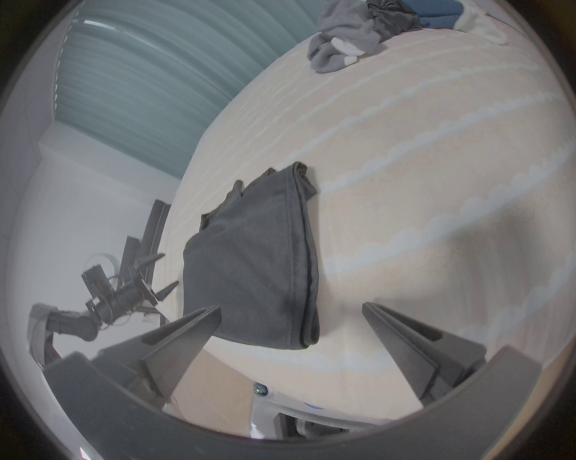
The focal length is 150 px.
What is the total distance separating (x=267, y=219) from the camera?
0.560 ft

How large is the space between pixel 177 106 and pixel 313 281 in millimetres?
2084

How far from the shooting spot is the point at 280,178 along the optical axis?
168mm

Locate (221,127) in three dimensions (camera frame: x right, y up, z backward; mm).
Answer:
(-336, 524, -665)

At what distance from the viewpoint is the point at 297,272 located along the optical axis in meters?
0.130

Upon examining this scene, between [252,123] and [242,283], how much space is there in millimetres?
409

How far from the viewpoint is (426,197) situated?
0.091 meters

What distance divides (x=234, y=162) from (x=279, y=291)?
0.319 meters

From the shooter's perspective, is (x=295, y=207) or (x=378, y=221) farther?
(x=295, y=207)

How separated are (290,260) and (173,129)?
2.241m

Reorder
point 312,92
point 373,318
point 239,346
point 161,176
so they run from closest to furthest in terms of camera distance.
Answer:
point 373,318 < point 239,346 < point 312,92 < point 161,176

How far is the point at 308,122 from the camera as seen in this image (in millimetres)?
209

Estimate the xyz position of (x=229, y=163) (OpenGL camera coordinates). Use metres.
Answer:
(-0.144, 0.166, -0.357)

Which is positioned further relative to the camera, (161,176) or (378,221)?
(161,176)

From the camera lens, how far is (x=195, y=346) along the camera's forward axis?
2.39 inches

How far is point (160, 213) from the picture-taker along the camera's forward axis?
1897 mm

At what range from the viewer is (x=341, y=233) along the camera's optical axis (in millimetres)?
130

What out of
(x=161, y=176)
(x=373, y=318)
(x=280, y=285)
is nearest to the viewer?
(x=373, y=318)

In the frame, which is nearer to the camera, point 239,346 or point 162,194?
point 239,346

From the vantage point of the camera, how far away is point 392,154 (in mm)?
116

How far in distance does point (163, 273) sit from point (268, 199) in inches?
25.56

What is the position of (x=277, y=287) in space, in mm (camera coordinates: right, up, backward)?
(-9, -52, -138)

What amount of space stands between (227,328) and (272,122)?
0.368 meters
